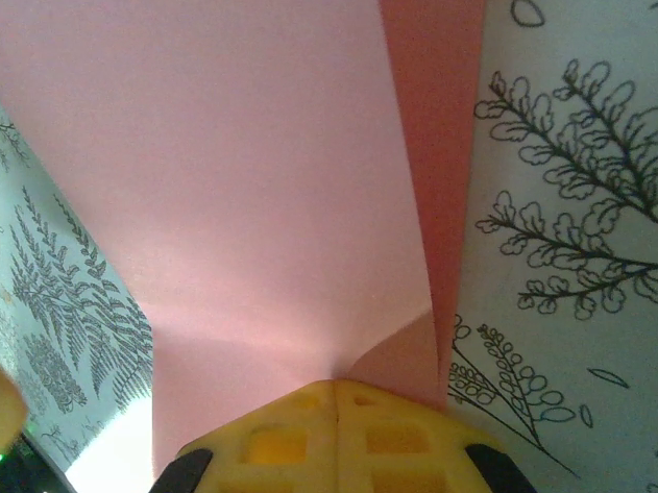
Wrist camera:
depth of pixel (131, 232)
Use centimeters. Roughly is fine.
13 centimeters
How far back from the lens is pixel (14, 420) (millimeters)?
95 millimeters
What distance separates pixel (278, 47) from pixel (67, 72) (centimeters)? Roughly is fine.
9 centimeters
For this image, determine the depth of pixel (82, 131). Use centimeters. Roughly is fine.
13 centimeters
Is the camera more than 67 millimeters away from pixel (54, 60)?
yes
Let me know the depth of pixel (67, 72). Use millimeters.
121 millimeters
